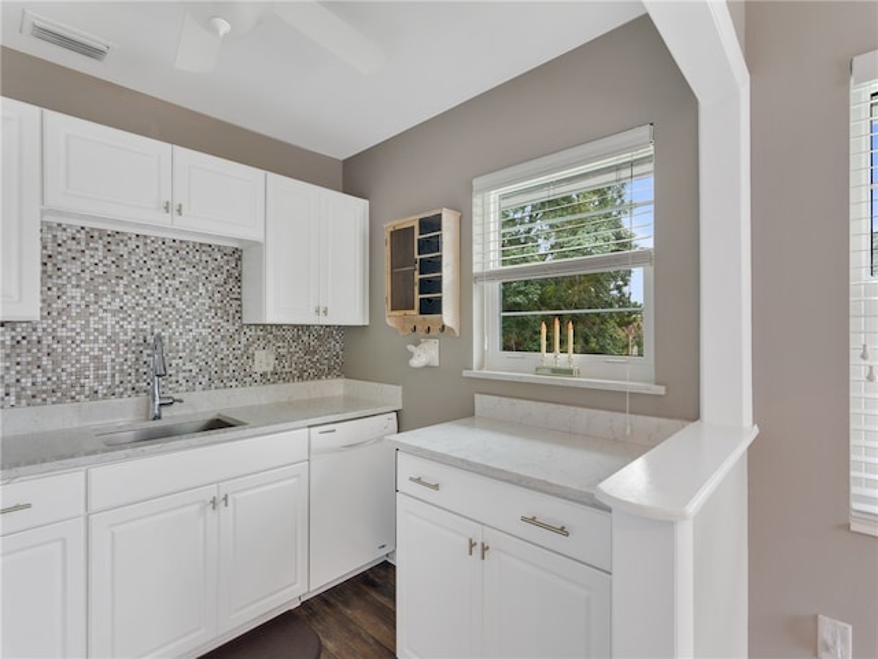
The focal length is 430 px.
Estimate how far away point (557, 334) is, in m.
1.96
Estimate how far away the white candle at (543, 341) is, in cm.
199.1
